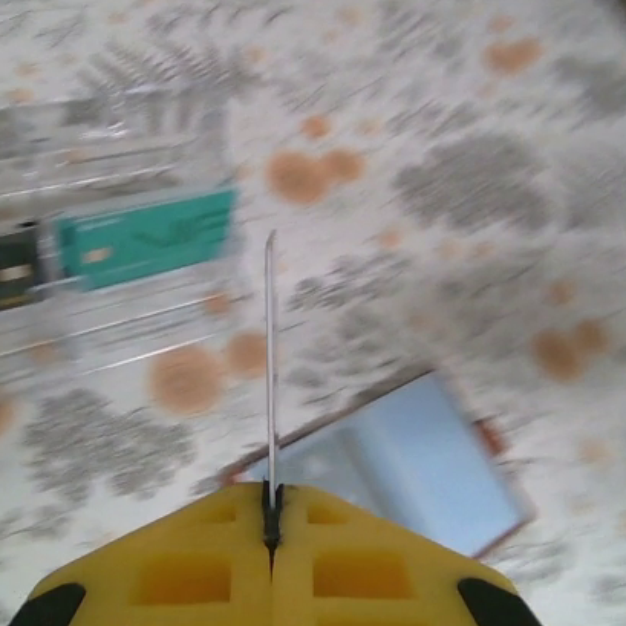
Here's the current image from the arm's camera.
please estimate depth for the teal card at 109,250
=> approximately 30.0cm
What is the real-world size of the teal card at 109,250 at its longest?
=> approximately 9.1cm
